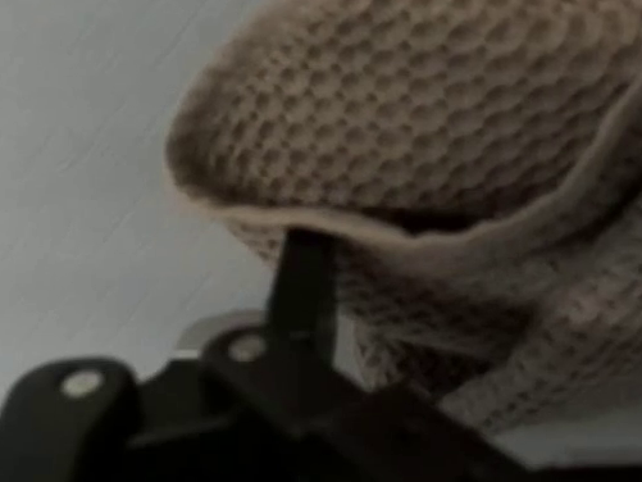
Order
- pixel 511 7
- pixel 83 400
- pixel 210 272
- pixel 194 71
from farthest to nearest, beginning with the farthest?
pixel 210 272 → pixel 194 71 → pixel 511 7 → pixel 83 400

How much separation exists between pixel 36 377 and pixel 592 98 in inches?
3.19

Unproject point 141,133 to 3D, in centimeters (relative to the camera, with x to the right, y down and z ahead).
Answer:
(-4.1, -2.5, 21.8)

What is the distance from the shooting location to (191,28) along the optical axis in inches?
8.18

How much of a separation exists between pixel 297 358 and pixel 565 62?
2.22 inches

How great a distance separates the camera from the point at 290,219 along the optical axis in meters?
0.15

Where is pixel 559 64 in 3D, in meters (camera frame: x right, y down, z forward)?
(0.034, -0.025, 0.129)

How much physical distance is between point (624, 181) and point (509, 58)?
25mm

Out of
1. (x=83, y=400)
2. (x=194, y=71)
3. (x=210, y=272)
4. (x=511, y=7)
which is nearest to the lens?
(x=83, y=400)

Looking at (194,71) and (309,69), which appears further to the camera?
(194,71)

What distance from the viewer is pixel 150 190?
22.4 cm

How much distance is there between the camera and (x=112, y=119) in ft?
0.71

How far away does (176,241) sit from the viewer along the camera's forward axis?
22.9 centimetres

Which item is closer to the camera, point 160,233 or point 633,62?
point 633,62

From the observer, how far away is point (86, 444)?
0.10 metres

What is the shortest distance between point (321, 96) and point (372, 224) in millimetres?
21

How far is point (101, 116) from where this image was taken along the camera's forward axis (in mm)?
217

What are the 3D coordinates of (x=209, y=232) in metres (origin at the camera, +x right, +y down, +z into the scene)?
(-0.026, -0.002, 0.228)

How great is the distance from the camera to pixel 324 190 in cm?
14.7

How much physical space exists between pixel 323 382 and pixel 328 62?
0.177 feet

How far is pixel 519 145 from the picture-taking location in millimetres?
135

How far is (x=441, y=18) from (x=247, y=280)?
114 mm

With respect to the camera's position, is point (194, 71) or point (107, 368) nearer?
point (107, 368)
